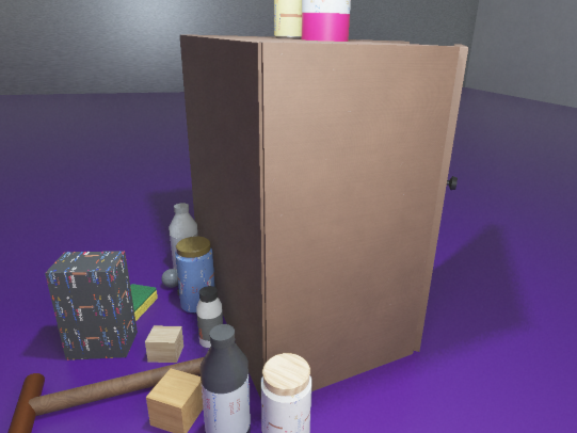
The spot at x=212, y=393 sits 0.523 m from the camera.
The cube at pixel x=175, y=402 sits 0.568 m from the camera.
The bottle at pixel x=208, y=314 sits 0.710 m from the camera.
The spot at x=116, y=167 sits 1.654 m from the camera.
The block at pixel x=164, y=345 sits 0.694 m from the camera.
The hammer at pixel x=78, y=397 sits 0.622 m from the camera.
In this photo, of the spot at x=273, y=284 and the spot at x=404, y=263, the one closer to the camera is the spot at x=273, y=284.
